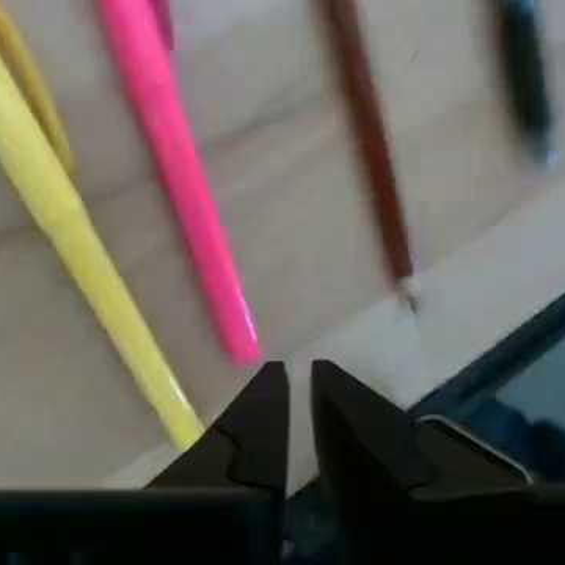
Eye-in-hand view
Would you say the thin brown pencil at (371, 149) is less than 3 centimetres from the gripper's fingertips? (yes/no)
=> no
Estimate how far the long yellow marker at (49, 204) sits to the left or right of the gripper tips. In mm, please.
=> Just about 55 millimetres to the left.
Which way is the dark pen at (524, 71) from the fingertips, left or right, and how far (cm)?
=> It's 8.3 centimetres to the right.
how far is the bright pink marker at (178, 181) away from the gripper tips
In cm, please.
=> Approximately 5.6 centimetres.
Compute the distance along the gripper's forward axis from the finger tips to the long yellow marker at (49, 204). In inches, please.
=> 0.7 inches more.
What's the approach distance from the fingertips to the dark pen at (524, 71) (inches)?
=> 3.5 inches more.
